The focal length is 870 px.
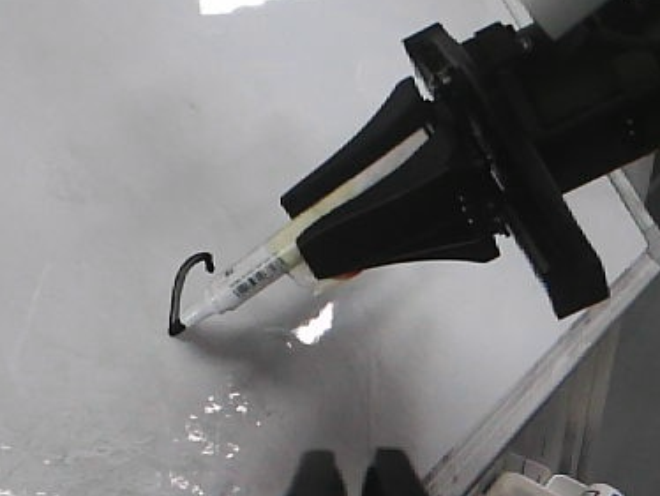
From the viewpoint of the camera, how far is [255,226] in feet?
1.326

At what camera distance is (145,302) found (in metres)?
0.350

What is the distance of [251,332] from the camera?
14.91 inches

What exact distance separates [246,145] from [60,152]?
0.096 meters

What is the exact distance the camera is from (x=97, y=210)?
352 mm

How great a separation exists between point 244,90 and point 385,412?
172 mm

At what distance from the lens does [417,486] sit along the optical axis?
0.098 meters

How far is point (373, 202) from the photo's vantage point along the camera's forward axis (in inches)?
12.36

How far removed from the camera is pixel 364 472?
0.336 feet

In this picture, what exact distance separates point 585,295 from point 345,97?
235mm

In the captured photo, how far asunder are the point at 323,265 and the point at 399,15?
10.61 inches

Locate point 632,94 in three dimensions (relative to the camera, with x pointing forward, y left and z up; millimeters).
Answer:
(294, -102, 52)

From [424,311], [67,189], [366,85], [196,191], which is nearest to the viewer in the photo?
[67,189]

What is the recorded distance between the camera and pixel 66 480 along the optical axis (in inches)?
11.92

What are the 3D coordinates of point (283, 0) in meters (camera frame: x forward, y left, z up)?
(0.480, 0.025, 0.135)

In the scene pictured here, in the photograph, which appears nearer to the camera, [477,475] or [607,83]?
[607,83]

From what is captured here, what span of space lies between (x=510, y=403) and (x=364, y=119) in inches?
6.95

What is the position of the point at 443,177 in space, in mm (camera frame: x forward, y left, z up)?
(304, -40, 25)

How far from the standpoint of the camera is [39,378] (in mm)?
311

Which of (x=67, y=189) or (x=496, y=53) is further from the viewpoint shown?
(x=67, y=189)

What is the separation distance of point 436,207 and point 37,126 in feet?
0.531

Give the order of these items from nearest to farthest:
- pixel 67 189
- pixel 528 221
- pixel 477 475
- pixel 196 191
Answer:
pixel 528 221 < pixel 67 189 < pixel 196 191 < pixel 477 475

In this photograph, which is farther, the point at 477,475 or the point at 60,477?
the point at 477,475
